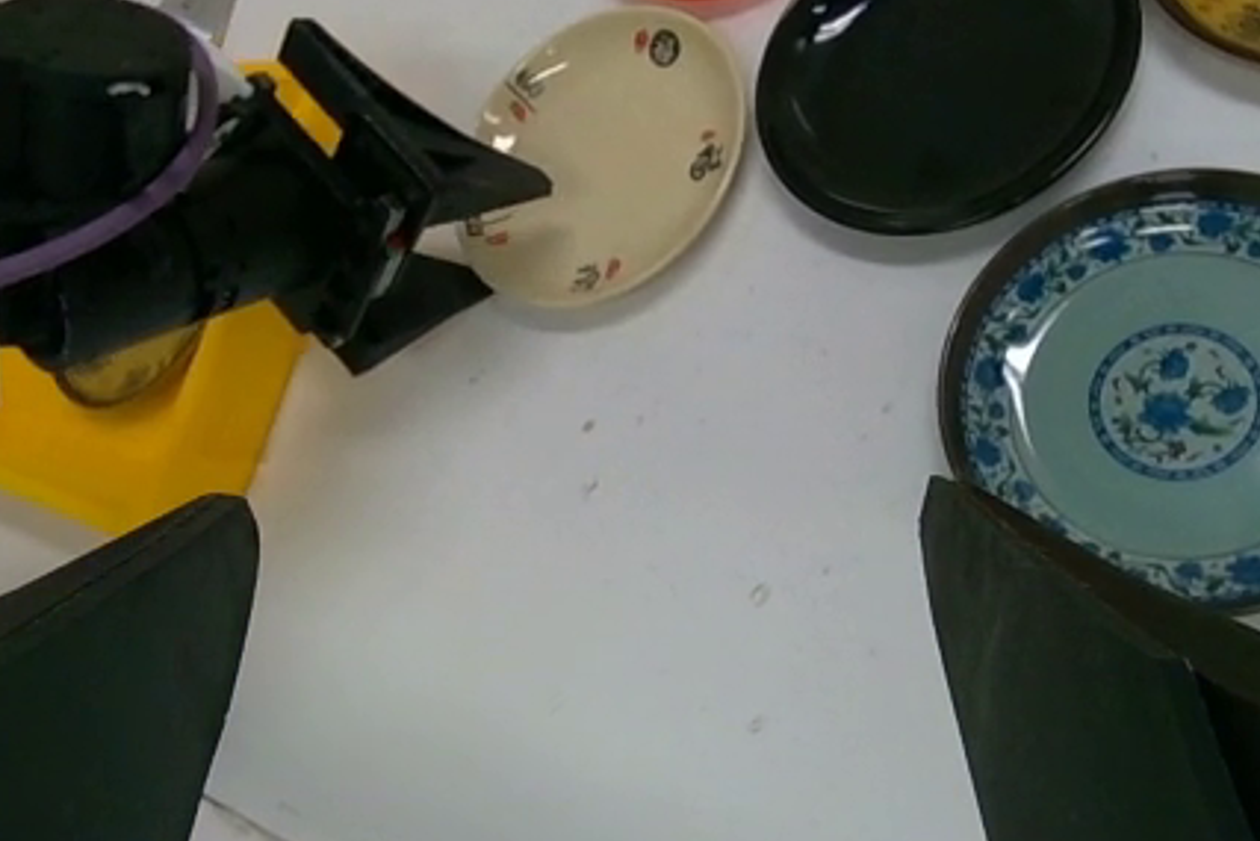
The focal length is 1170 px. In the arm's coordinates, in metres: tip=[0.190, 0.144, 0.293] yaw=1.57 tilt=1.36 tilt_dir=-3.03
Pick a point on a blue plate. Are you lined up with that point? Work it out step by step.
Blue plate: at (1199, 385)
Where the gripper would land, going straight down: (1036, 753)
Offset right in the picture ≈ 0.071 m
Offset up in the picture ≈ 0.108 m
Picture right, in the arm's axes = (cos(yaw), sin(yaw)) = (cos(1.57), sin(1.57)) = (0.001, 1.000)
Picture up, in the arm's axes = (-sin(yaw), cos(yaw)) = (-1.000, 0.001)
Move = offset right · picture right + offset up · picture up = 0.071 · (0.001, 1.000) + 0.108 · (-1.000, 0.001) = (-0.108, 0.071) m
Goal = tip + move = (0.190, 0.144) + (-0.108, 0.071) = (0.082, 0.215) m
Distance to move = √((-0.108)² + 0.071²) = 0.129 m
Lined up (within 0.02 m)? 0.129 ≥ 0.02, so no
